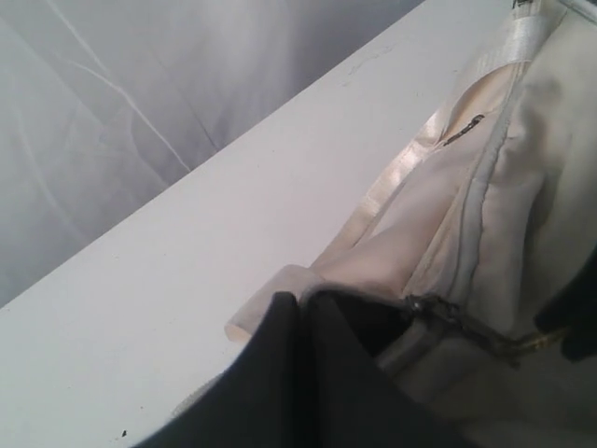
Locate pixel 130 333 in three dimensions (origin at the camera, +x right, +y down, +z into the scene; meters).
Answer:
(-0.158, 0.123, 0.437)

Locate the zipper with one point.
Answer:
[456,317]

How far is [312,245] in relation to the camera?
1.405ft

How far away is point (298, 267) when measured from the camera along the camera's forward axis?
386 mm

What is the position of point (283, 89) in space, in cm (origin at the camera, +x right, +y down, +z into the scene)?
(-2.1, -17.3, 69.8)

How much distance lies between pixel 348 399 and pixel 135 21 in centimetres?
55.0

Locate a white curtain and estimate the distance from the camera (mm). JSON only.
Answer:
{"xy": [140, 92], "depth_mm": 576}

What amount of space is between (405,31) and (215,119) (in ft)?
0.947

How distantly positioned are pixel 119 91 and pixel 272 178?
22.1 centimetres

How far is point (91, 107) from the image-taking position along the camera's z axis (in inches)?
21.66

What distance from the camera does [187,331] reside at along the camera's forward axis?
0.413 meters

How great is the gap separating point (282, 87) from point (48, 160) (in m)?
0.332

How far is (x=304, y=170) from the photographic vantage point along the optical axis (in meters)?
0.506

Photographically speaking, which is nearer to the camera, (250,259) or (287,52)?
(250,259)

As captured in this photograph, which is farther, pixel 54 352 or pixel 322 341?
pixel 54 352

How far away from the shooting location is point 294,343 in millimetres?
93

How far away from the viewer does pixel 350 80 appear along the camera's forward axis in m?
0.594

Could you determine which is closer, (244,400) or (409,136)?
(244,400)

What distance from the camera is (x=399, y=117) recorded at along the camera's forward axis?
507mm

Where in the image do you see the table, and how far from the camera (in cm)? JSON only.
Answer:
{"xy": [233, 214], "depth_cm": 50.0}
